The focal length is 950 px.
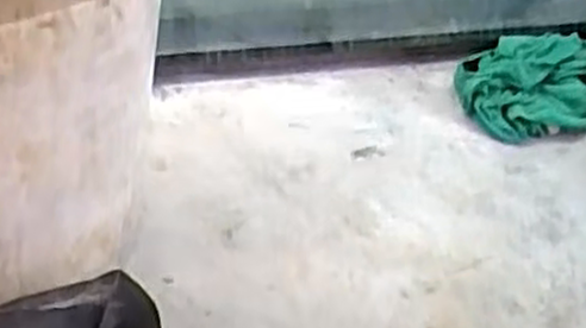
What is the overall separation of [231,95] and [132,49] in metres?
0.344

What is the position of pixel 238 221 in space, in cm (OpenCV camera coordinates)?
(-4.6, 4.9, 80.6)

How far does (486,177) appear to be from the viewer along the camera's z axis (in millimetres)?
868

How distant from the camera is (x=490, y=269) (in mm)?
790

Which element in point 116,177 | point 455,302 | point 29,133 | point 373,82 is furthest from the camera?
point 373,82

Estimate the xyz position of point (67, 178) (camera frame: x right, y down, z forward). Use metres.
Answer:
(-0.146, 0.009, 0.618)

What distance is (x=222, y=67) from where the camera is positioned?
94.9 cm

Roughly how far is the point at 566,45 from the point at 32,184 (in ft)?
1.904

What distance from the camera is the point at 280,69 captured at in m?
0.964

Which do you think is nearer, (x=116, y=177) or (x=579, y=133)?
(x=116, y=177)

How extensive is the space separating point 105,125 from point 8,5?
0.514ft

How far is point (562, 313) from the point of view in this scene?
76.4cm

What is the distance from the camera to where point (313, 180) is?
2.812 ft

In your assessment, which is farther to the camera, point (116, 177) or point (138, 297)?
point (116, 177)

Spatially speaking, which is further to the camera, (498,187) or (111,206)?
(498,187)

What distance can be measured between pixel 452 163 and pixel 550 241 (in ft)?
0.401

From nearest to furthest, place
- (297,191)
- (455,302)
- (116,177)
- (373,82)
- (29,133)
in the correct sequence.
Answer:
(29,133) < (116,177) < (455,302) < (297,191) < (373,82)

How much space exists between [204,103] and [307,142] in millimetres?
110

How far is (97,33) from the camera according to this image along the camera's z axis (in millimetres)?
564

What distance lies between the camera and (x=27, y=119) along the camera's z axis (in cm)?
54.9

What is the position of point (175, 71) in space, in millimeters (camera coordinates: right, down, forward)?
(-117, -92, 949)

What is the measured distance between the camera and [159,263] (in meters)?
0.762

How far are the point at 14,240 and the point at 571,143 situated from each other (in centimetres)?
54.1
